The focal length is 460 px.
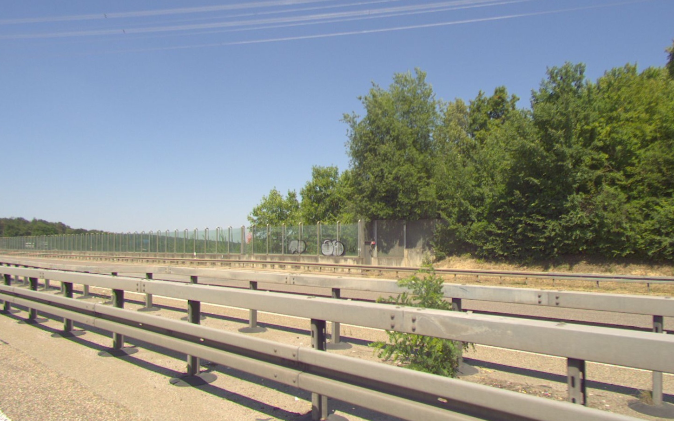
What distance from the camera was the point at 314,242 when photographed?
38728 mm

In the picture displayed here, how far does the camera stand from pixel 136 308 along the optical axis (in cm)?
1130

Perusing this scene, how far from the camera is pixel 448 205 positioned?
3062cm

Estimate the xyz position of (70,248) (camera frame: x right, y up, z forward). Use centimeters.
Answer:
(-4035, -565, 7142)

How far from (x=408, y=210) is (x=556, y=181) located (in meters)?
9.44

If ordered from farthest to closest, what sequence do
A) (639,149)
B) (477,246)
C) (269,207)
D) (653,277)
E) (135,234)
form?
(135,234) > (269,207) > (477,246) > (639,149) > (653,277)

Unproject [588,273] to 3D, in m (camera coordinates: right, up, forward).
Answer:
(13.40, -3.27, 24.13)

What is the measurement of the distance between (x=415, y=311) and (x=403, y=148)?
24611 millimetres

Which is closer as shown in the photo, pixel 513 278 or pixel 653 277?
pixel 653 277

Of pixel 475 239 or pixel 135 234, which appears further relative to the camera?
pixel 135 234

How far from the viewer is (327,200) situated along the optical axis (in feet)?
123

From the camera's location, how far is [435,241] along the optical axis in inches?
1235

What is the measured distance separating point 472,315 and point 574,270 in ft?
55.4

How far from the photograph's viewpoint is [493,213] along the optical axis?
29397 millimetres

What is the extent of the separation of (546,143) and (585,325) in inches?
713

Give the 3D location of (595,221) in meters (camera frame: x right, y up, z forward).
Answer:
(13.51, -0.59, 23.85)

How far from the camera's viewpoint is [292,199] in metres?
50.2

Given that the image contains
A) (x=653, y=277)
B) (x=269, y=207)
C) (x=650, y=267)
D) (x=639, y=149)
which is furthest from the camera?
(x=269, y=207)

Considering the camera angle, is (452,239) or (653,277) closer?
(653,277)

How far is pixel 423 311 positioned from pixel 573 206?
17.1 m

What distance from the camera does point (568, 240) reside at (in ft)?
83.4

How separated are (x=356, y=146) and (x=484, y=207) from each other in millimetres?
9816

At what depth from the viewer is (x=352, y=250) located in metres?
33.7
